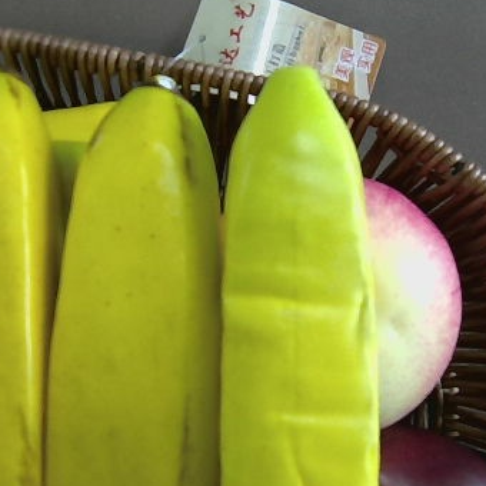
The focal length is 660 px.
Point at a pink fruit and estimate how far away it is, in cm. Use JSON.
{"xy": [416, 276], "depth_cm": 17.4}
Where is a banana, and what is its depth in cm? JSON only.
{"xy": [299, 350], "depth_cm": 12.9}
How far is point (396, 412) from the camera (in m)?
0.18
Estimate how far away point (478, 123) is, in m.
0.25
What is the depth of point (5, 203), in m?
0.15
